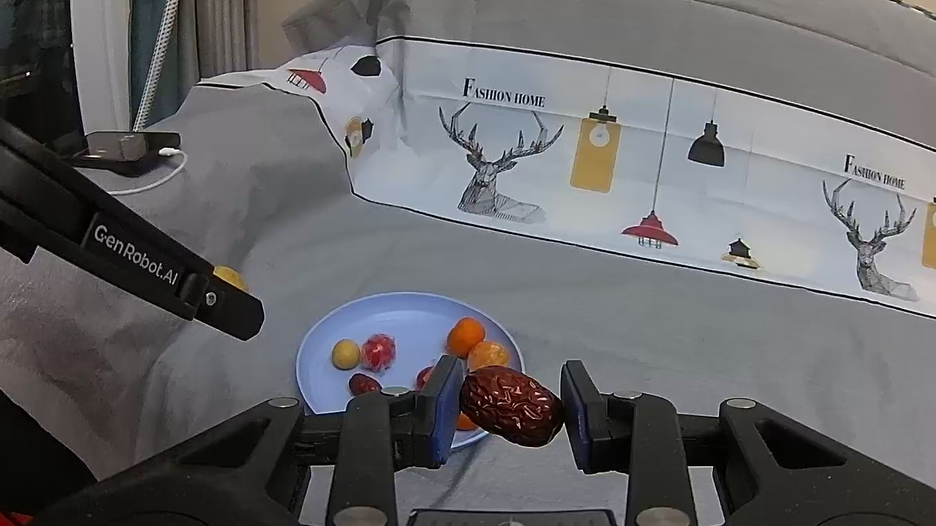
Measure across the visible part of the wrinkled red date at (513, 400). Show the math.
Real size ≈ 1.7 cm
Endpoints: (499, 435), (525, 375)
Apparent size = √((525 - 499)² + (435 - 375)²) = 65 px
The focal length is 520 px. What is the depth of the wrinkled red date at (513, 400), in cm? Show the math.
Distance = focal length × real size / apparent size = 520 × 1.7 / 65 = 13.6 cm
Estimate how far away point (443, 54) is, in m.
0.752
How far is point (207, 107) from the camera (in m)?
0.540
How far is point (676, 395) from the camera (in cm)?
45.2
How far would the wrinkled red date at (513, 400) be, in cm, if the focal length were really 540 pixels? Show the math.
Distance = focal length × real size / apparent size = 540 × 1.7 / 65 = 14.1 cm
